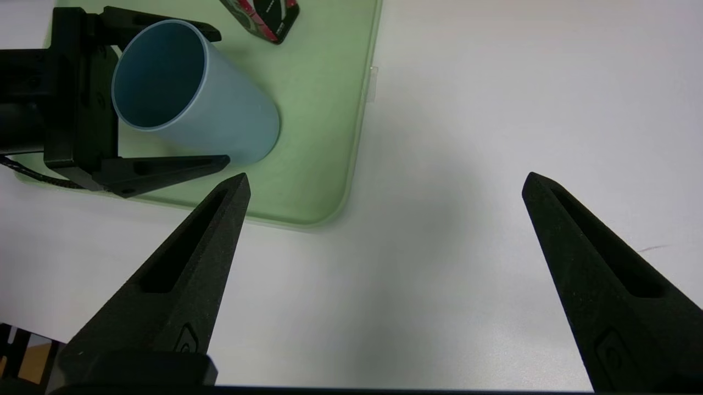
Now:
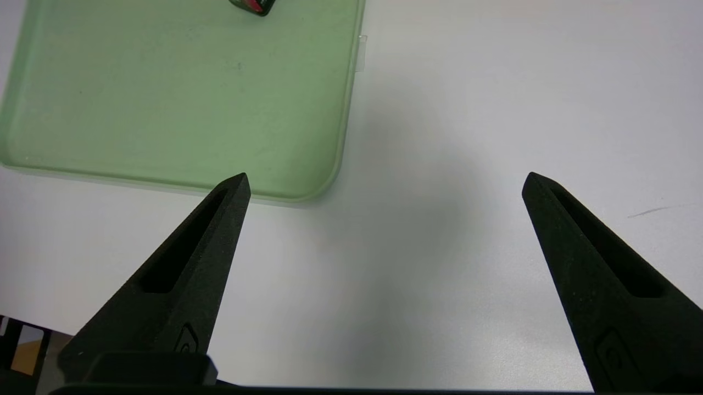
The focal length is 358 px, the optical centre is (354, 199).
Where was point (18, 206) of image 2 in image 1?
[35, 220]
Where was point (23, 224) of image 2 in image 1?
[39, 237]
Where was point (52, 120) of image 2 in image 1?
hidden
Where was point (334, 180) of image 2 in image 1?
[345, 205]
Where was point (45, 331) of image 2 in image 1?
[53, 342]
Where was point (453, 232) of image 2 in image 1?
[461, 259]
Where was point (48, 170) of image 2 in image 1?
[66, 186]
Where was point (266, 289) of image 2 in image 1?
[278, 309]
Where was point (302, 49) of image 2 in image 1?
[317, 77]
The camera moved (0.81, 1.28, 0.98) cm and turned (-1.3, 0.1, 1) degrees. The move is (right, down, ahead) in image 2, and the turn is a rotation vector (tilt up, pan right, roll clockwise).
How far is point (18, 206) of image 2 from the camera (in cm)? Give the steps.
In image 1: (35, 220)
Lens distortion: small
Without the rotation = (35, 220) rotated by (1.3, -0.1, -1) degrees = (35, 217)
Disparity in x = 35 - 18 = 17 px
Pixels from centre = 35 - 354 = -319 px
Depth = (focal length * move right - pixels from centre * move ahead) / disparity = (358 * 0.81 - (-319) * 0.98) / 17 = (289.98 - (-312.62)) / 17 = 602.6 / 17 = 35.4 cm
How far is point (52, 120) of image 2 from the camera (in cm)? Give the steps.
In image 1: hidden, so can't triangulate
Depth ~ 36.3 cm
